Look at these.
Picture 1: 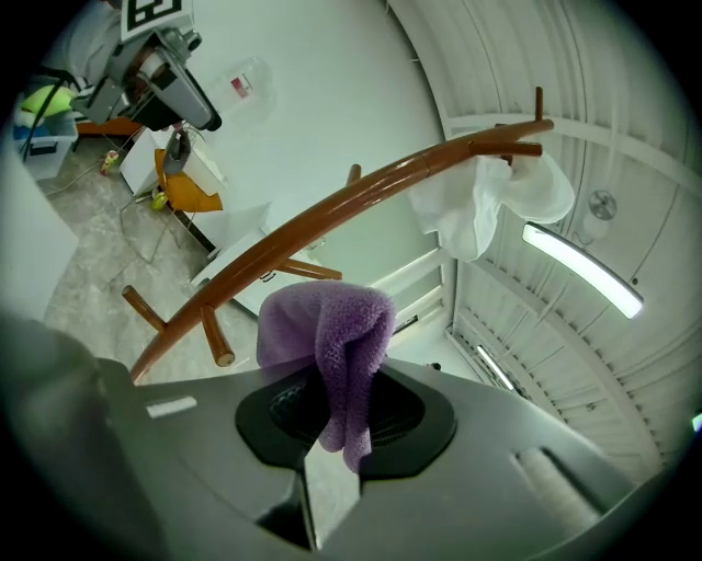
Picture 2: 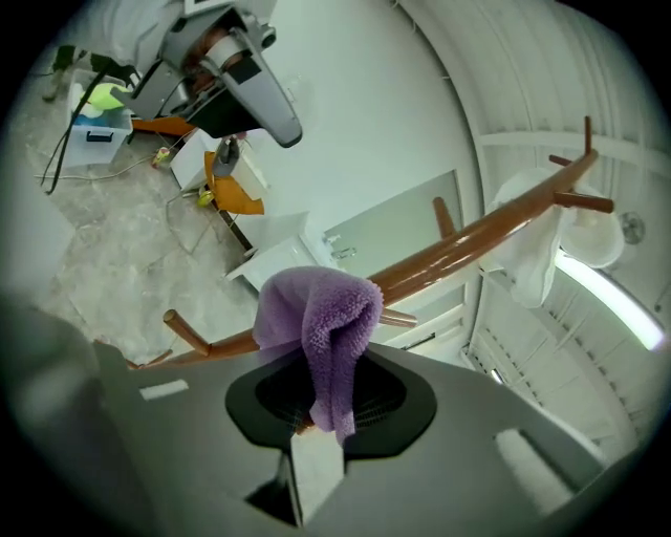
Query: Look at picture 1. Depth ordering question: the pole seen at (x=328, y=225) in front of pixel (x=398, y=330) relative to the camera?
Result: yes
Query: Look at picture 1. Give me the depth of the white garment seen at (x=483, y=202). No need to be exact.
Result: The depth at the white garment seen at (x=483, y=202) is 0.2 m.
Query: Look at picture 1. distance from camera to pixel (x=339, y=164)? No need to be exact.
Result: The range from the camera to pixel (x=339, y=164) is 1.3 m.
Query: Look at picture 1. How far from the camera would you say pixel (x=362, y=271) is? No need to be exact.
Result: The camera sees pixel (x=362, y=271) at a depth of 2.2 m.
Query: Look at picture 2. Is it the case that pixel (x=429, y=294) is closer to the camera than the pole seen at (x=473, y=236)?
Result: no
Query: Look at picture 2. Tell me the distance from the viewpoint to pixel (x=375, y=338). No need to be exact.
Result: The photo places pixel (x=375, y=338) at a depth of 2.6 m.
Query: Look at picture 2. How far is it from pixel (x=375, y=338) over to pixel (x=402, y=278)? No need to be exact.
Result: As the crow flies, pixel (x=375, y=338) to pixel (x=402, y=278) is 2.9 m.
